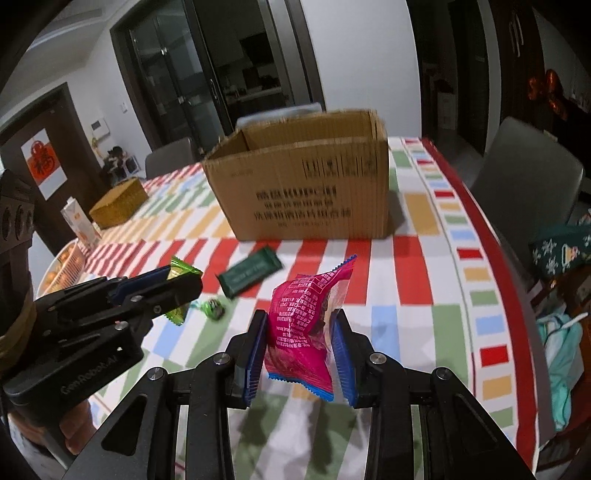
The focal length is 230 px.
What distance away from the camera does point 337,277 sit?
11.9 centimetres

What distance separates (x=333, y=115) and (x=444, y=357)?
359 mm

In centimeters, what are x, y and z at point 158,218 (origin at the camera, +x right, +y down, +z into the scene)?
(-37.8, -9.7, 52.6)

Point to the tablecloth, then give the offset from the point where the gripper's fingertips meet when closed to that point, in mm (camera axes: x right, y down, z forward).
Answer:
[413,266], offset (144, -22, 133)

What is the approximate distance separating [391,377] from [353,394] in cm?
1.4

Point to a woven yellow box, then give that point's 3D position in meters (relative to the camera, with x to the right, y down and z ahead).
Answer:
[118,201], at (-0.586, -0.173, 0.554)

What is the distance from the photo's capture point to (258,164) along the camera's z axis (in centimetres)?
24.7

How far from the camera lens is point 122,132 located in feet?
4.744

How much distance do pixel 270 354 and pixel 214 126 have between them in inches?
73.84

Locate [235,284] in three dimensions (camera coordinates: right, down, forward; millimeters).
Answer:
(-84, 39, 294)

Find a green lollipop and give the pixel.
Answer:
(214, 308)

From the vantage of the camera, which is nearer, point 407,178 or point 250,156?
point 250,156

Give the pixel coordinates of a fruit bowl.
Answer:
[62, 266]

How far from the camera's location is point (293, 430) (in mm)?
164

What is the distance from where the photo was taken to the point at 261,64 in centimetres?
261.7

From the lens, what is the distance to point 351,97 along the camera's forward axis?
108.3 centimetres

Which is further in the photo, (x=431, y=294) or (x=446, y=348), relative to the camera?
(x=431, y=294)

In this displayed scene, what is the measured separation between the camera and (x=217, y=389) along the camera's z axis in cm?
6.2

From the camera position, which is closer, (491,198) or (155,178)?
(491,198)

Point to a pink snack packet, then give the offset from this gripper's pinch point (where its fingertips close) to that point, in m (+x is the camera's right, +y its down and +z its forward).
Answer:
[306,317], offset (0.003, -0.006, -0.022)

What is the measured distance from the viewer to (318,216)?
11.50 inches

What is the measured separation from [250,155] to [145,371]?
311mm
